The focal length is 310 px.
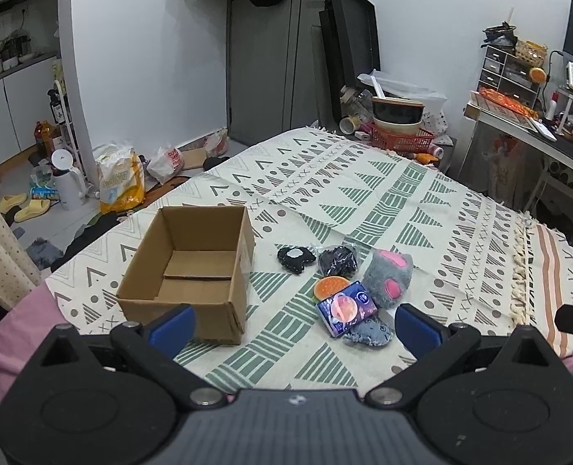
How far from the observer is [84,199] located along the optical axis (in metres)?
1.30

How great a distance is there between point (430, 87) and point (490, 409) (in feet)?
4.21

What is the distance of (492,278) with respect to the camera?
1.582 feet

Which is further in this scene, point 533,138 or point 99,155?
point 99,155

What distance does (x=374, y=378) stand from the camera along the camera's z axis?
0.34 m

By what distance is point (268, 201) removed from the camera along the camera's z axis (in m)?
0.63

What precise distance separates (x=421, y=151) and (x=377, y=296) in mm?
641

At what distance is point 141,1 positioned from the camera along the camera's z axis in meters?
0.99

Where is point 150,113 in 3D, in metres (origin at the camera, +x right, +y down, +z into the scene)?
(-0.693, -0.603, 1.375)

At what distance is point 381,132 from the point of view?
2.740ft

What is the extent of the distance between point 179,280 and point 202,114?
4.763 feet

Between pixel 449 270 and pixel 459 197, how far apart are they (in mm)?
268

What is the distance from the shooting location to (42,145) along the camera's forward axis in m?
1.63

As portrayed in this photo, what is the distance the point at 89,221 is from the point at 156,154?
483mm

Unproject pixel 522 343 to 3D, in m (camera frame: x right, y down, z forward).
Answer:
(0.073, 0.034, 0.070)

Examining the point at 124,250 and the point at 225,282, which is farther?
the point at 124,250

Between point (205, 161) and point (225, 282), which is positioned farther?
point (205, 161)

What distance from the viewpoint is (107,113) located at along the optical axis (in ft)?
3.85

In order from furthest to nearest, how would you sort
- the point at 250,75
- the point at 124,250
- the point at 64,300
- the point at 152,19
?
the point at 250,75 → the point at 152,19 → the point at 124,250 → the point at 64,300

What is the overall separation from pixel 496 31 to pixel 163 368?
1.21 m

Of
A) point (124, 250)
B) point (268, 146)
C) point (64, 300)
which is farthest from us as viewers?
point (268, 146)

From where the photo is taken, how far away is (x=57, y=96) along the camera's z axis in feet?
3.75

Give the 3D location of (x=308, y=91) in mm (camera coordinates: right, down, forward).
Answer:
(105, -703, 1415)
